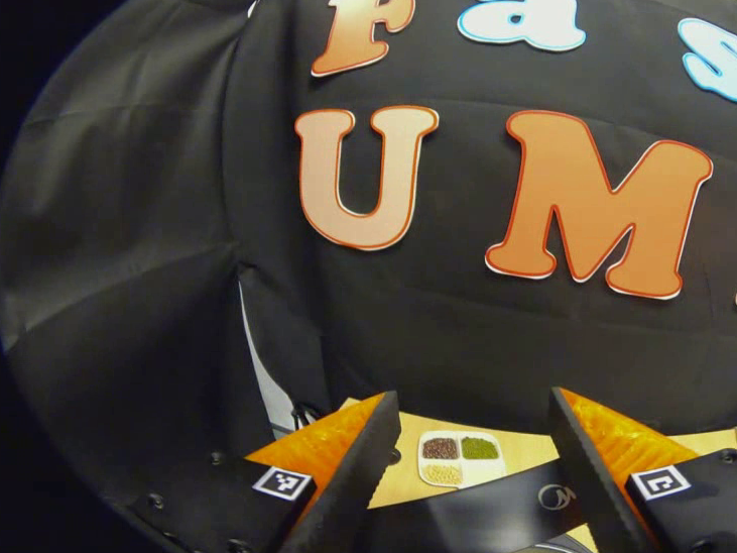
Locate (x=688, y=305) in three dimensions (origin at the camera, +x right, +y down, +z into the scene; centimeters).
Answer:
(54.7, 6.7, 35.5)

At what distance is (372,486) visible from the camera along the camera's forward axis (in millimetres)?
102

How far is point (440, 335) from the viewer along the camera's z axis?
0.608 m

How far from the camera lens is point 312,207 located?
686mm

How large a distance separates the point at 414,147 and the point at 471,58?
8.53 inches

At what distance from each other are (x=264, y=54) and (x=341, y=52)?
0.972 feet

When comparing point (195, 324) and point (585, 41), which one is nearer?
point (585, 41)

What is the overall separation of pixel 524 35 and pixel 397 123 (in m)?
0.300

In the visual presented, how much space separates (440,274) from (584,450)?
1.634ft

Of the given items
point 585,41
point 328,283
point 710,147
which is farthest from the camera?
point 328,283

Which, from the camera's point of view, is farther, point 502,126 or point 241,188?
point 241,188

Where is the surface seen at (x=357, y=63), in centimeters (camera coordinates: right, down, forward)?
(-6.2, -47.9, 52.3)

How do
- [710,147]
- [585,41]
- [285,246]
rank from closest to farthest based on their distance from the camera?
[710,147]
[585,41]
[285,246]

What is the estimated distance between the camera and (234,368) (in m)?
0.857

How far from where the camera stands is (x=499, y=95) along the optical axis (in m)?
0.415

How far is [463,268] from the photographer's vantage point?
53.6 cm

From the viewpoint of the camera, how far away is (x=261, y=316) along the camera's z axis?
900 mm

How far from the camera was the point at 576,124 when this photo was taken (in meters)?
0.365

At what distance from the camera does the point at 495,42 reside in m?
0.391

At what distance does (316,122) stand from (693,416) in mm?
1143

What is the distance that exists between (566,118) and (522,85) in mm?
99

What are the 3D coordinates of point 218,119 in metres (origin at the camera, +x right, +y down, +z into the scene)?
(-0.439, -0.446, 0.701)

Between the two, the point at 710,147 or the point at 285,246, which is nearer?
the point at 710,147
